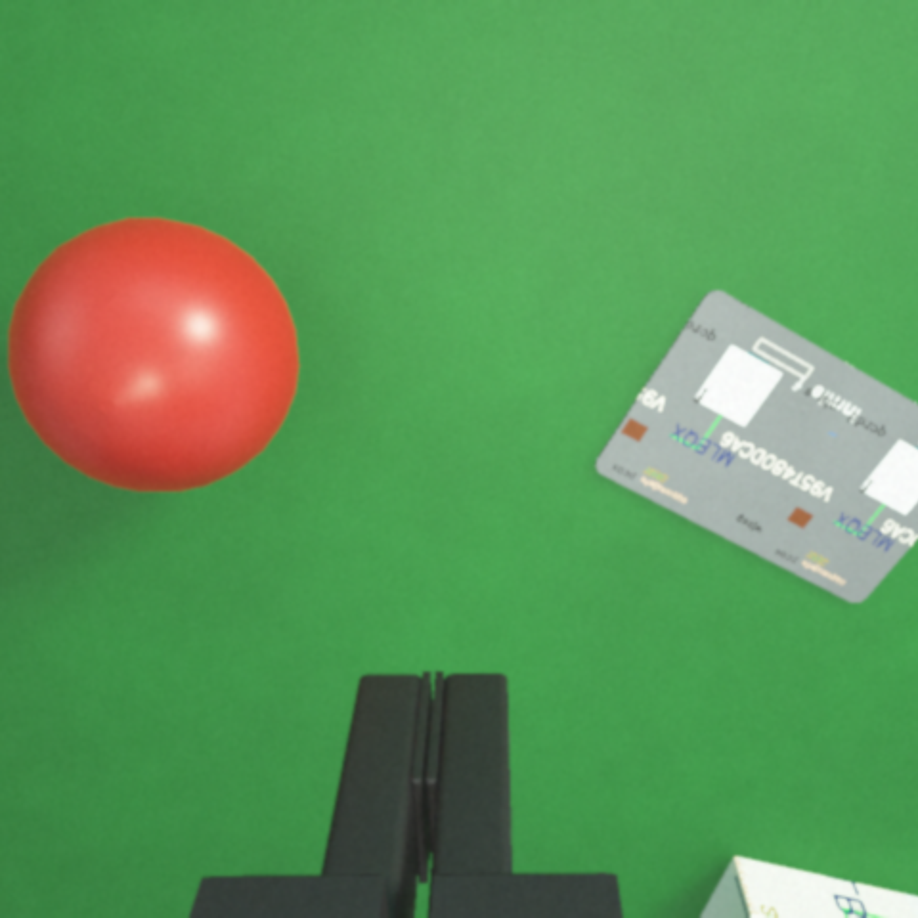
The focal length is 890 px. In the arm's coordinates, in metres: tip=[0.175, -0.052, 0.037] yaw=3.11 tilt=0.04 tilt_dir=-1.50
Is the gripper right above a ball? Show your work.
Ball: at (153, 354)
Where the gripper would land: (459, 456)
Error right in the picture ≈ -0.051 m
Error up in the picture ≈ 0.045 m
Picture right, in the arm's axes = (cos(yaw), sin(yaw)) = (cos(3.11), sin(3.11)) = (-1.000, 0.032)
Picture up, in the arm's axes = (-sin(yaw), cos(yaw)) = (-0.032, -1.000)
Move = error right · picture right + error up · picture up = -0.051 · (-1.000, 0.032) + 0.045 · (-0.032, -1.000) = (0.050, -0.047) m
Goal = tip + move = (0.175, -0.052) + (0.050, -0.047) = (0.225, -0.099) m
Length of the move = √(0.050² + (-0.047)²) = 0.069 m
Lined up (within 0.02 m)? 0.069 ≥ 0.02, so no
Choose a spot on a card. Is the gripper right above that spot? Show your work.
Card: at (788, 450)
Where the gripper would land: (459, 456)
Error right in the picture ≈ 0.083 m
Error up in the picture ≈ 0.001 m
Picture right, in the arm's axes = (cos(yaw), sin(yaw)) = (cos(3.11), sin(3.11)) = (-1.000, 0.032)
Picture up, in the arm's axes = (-sin(yaw), cos(yaw)) = (-0.032, -1.000)
Move = error right · picture right + error up · picture up = 0.083 · (-1.000, 0.032) + 0.001 · (-0.032, -1.000) = (-0.083, 0.002) m
Goal = tip + move = (0.175, -0.052) + (-0.083, 0.002) = (0.092, -0.050) m
Length of the move = √((-0.083)² + 0.002²) = 0.083 m
Lined up (within 0.02 m)? 0.083 ≥ 0.02, so no
